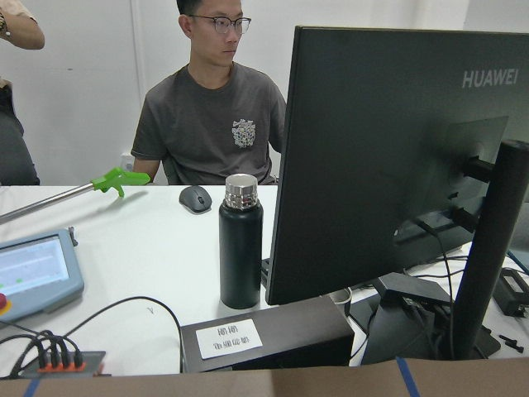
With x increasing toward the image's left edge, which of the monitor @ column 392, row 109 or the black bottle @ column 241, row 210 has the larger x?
The black bottle.
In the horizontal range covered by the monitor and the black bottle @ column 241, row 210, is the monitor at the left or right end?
Right.
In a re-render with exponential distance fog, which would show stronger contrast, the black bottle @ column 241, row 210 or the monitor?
The monitor.
